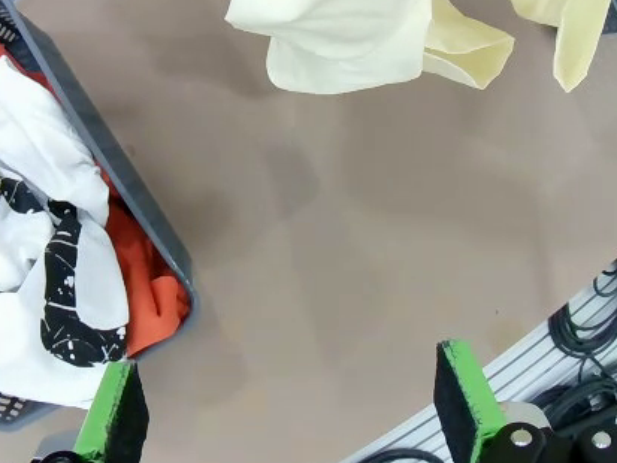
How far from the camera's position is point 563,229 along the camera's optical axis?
22.46 inches

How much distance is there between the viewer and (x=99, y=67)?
460mm

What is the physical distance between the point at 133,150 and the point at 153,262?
5.14 inches

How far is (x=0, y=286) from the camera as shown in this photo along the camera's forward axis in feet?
1.015

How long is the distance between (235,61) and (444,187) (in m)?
0.240

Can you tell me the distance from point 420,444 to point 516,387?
16.9 centimetres

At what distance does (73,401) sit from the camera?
14.29 inches

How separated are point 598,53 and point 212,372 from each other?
553 millimetres

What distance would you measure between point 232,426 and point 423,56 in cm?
44.2

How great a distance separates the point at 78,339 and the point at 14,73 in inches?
7.70

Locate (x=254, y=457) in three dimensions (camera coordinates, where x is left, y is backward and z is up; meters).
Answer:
(0.056, -0.562, -0.251)

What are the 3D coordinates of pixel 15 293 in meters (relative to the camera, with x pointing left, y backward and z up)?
(0.174, -0.290, -0.039)

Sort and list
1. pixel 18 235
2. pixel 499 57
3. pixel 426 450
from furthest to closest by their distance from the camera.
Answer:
pixel 426 450
pixel 18 235
pixel 499 57

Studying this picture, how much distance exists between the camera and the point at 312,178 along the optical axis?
1.680 ft

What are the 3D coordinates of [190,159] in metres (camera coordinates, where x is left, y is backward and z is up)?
(0.109, -0.490, 0.067)

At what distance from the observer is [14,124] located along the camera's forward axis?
0.346 meters

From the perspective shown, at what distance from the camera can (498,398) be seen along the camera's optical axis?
769 millimetres

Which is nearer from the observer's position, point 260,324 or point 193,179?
point 193,179

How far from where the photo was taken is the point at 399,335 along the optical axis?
56.0 centimetres

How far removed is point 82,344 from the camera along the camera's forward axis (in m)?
0.338

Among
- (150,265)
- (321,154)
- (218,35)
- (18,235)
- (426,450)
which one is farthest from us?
(426,450)

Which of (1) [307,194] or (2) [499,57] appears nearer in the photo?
(2) [499,57]

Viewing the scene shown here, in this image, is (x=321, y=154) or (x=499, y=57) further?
(x=321, y=154)
